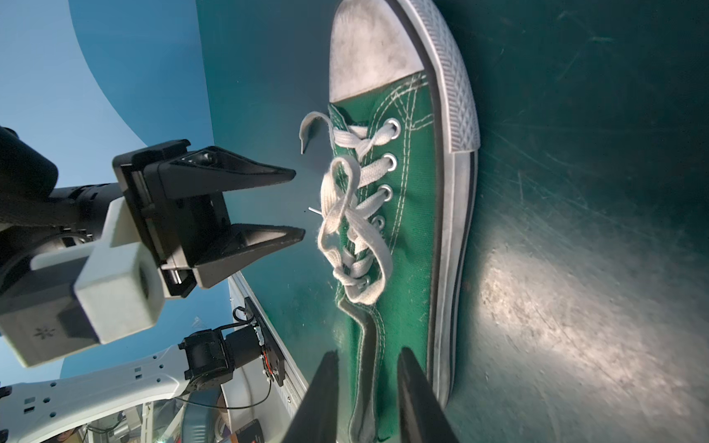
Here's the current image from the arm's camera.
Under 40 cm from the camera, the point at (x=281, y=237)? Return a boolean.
true
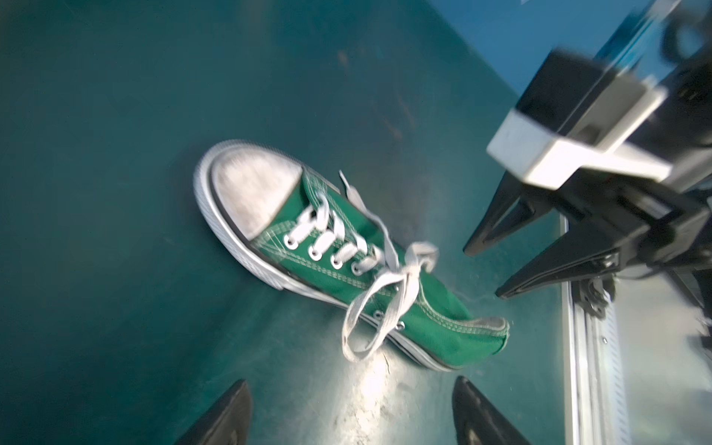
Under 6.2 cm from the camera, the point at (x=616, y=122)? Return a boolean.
false
